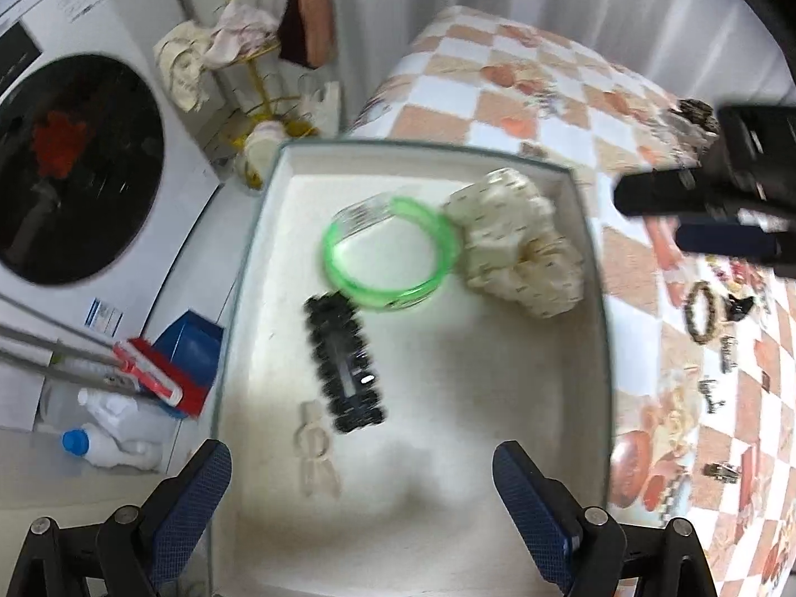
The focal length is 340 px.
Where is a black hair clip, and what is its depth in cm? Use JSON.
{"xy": [346, 373], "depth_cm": 18.7}
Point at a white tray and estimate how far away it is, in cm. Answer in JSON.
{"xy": [420, 551], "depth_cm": 16.6}
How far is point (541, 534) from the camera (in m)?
0.069
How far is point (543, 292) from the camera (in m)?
0.172
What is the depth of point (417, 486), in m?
0.175
